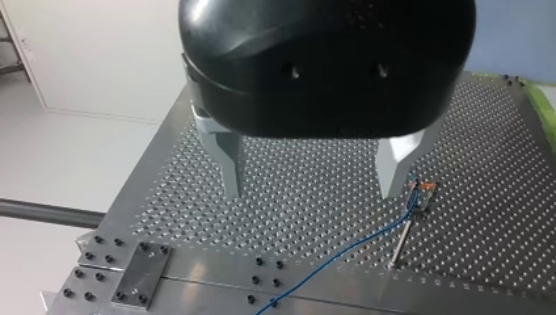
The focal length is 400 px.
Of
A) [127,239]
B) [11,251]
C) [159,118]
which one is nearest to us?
[127,239]

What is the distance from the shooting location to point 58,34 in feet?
5.498

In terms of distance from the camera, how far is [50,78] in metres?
1.837

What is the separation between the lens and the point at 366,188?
2.311 feet

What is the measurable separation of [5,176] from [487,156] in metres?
1.740

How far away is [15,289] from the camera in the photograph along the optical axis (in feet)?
4.293

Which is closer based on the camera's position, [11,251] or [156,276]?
[156,276]

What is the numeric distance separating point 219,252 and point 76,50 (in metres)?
1.507

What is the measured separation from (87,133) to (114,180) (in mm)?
390

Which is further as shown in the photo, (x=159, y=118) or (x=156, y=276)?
(x=159, y=118)

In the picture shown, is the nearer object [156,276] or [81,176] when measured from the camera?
[156,276]

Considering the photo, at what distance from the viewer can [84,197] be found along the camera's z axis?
153.9cm

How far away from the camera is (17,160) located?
169.4cm

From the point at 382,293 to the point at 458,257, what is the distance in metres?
0.141

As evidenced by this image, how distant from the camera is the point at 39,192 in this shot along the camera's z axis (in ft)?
5.113

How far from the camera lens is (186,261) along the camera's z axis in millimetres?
576

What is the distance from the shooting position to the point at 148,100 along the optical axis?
6.002 feet

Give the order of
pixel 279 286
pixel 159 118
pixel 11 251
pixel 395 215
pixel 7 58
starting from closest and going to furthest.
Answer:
pixel 279 286 → pixel 395 215 → pixel 11 251 → pixel 159 118 → pixel 7 58

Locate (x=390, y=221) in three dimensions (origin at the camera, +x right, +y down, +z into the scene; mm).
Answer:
(176, 84, 652)

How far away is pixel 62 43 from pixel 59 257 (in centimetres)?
91.1

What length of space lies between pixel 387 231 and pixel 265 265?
204 millimetres

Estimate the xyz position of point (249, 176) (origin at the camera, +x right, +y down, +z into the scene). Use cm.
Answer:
(-5.9, 1.2, 71.4)

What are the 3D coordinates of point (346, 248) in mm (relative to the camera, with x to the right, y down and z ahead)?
(96, 117, 594)
